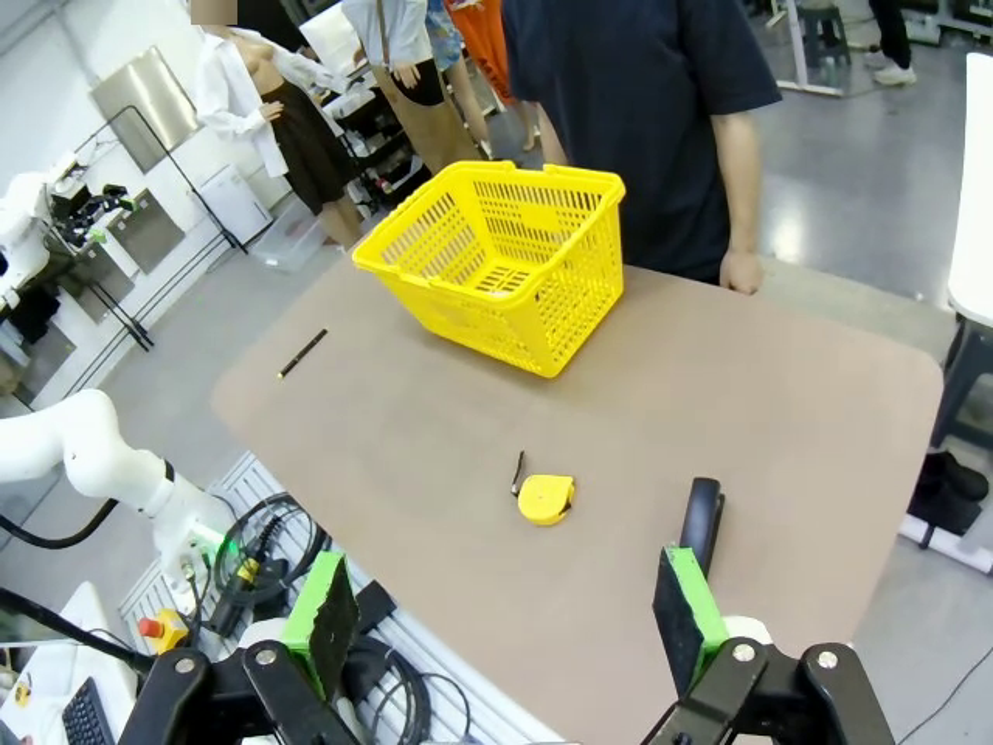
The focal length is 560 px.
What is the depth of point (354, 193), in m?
3.305
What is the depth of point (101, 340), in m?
3.666
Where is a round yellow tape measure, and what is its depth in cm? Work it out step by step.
Position in the image: (543, 497)
Endpoints: (526, 517), (548, 475)
Size in pixels = √((548 − 526)² + (517 − 475)²) = 47 px
Physical size ≈ 5.7 cm
Depth = focal length × physical size / size in pixels = 560 × 5.7 / 47 = 67.9 cm
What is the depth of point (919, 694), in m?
0.919
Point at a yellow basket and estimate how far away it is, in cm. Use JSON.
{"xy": [501, 255], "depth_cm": 97.0}
